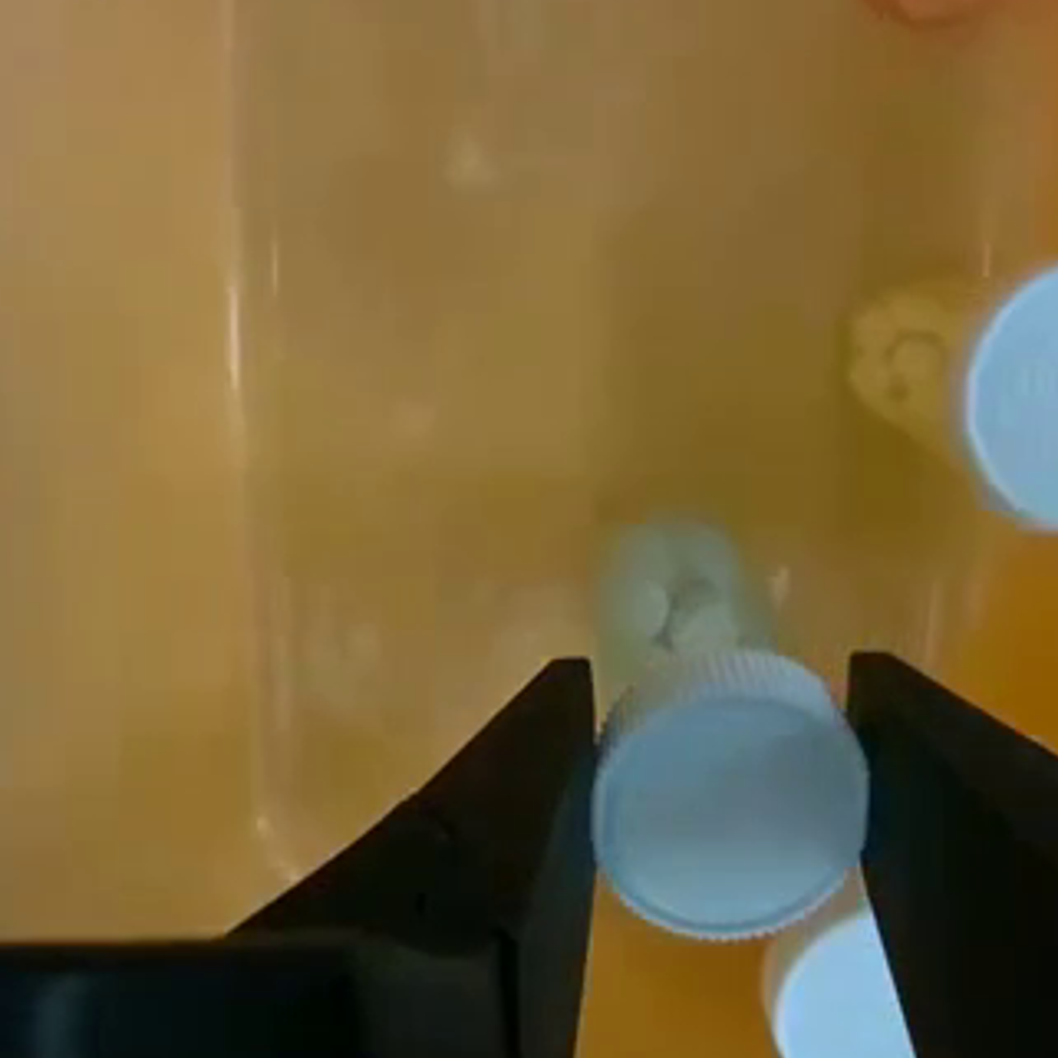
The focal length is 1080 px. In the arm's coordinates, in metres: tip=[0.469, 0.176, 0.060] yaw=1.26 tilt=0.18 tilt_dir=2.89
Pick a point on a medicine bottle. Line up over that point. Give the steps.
Medicine bottle: pixel (726, 809)
Spot straight below the gripper: (746, 711)
Offset right in the picture ≈ -0.003 m
Offset up in the picture ≈ -0.005 m
Picture right, in the arm's axes = (cos(yaw), sin(yaw)) = (cos(1.26), sin(1.26)) = (0.306, 0.952)
Picture up, in the arm's axes = (-sin(yaw), cos(yaw)) = (-0.952, 0.306)
Move = offset right × picture right + offset up × picture up = -0.003 × (0.306, 0.952) + (-0.005) × (-0.952, 0.306) = (0.004, -0.004) m
New position = tip + move = (0.469, 0.176) + (0.004, -0.004) = (0.473, 0.172) m
Distance to move = √(0.004² + (-0.004)²) = 0.006 m
Already lined up (within 0.02 m)? 0.006 < 0.02, so yes
